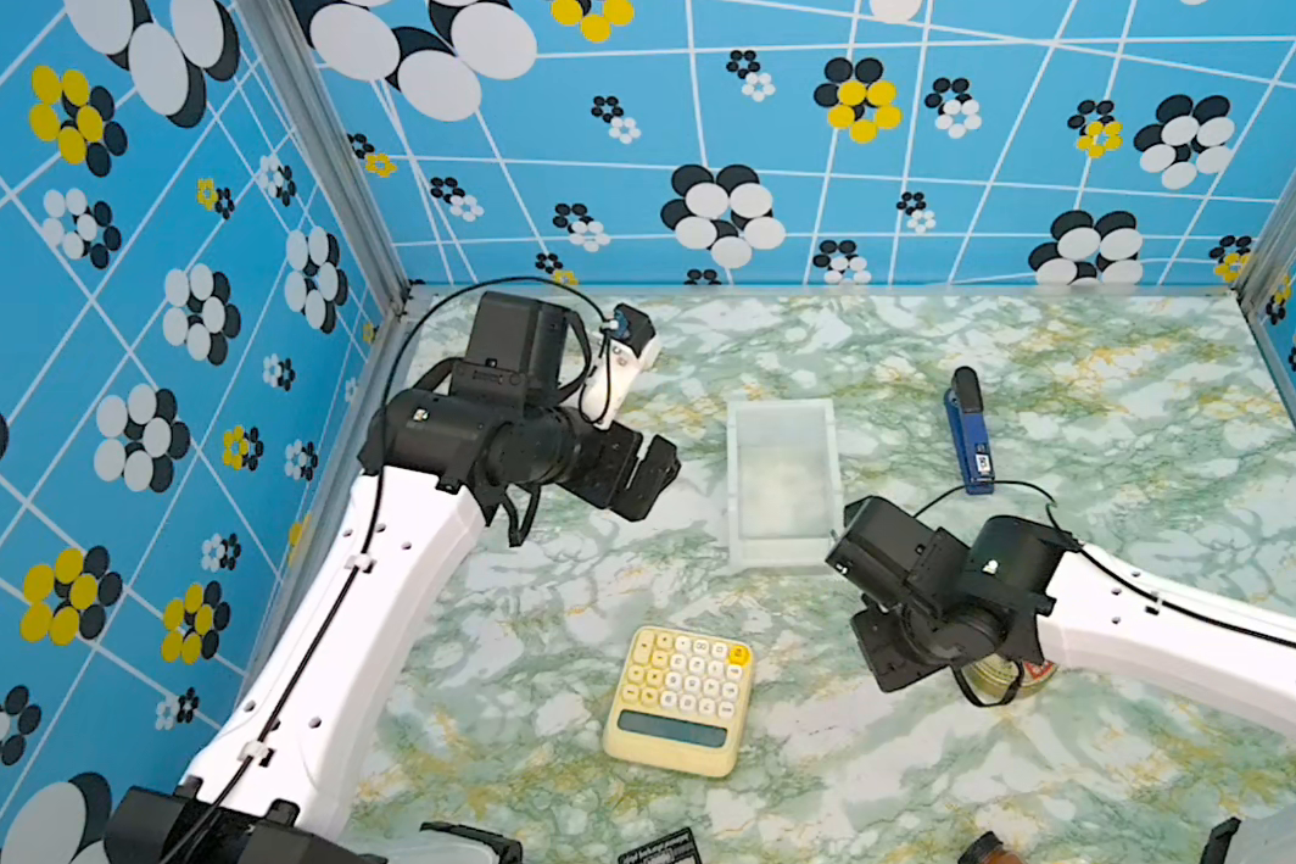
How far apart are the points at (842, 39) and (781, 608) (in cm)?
62.0
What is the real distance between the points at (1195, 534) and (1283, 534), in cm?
9.4
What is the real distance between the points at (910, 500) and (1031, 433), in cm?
18.3
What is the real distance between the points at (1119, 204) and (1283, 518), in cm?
43.3
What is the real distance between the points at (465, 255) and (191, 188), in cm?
40.0
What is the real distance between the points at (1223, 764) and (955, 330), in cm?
57.6
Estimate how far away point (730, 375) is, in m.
1.141
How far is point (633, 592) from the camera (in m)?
0.954
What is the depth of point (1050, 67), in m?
1.013
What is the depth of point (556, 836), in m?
0.805
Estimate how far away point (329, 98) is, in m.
1.035
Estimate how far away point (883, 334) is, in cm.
118.2
